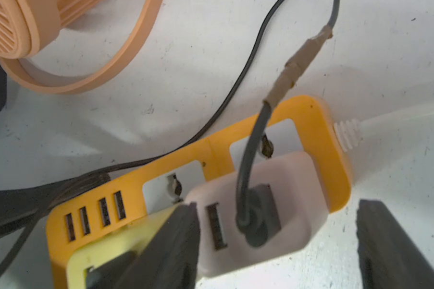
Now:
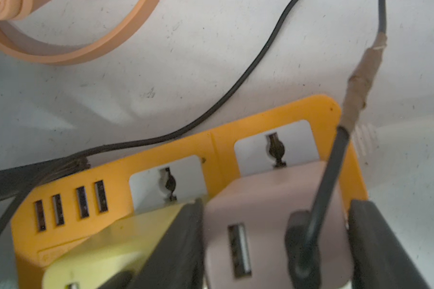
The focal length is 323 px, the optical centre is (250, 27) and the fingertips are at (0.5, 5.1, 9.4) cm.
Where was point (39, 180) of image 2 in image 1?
[66, 193]
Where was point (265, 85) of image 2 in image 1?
[252, 92]
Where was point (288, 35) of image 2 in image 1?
[269, 45]
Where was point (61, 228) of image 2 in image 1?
[88, 236]
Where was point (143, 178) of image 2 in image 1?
[154, 185]
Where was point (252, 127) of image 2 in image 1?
[243, 130]
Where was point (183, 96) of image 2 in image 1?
[179, 109]
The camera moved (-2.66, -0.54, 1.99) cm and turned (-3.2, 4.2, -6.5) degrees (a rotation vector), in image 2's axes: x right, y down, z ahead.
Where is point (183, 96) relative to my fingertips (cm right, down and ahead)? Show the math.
Match in image 1: (179, 109)
Lens distortion: small
With the camera's turn undone = (179, 109) rotated by (3.2, -4.2, 6.5) degrees = (147, 82)
Parallax in x = 147 - 183 = -36 px
Pixels from centre = 147 - 250 = -103 px
Depth = (focal length * move right - pixels from centre * move ahead) / parallax = (323 * (-2.66) - (-103) * 1.99) / (-36) = (-859.18 - (-204.97)) / (-36) = -654.21 / (-36) = 18.2 cm
Right of the camera ≈ -3.8 cm
Down from the camera ≈ 3.6 cm
From the fingertips = (right, down, depth) - fingertips = (-3.8, 3.6, 18.2) - (0.5, 5.1, 9.4) = (-4.3, -1.5, 8.8) cm
Would the fingertips close on that exact spot? no
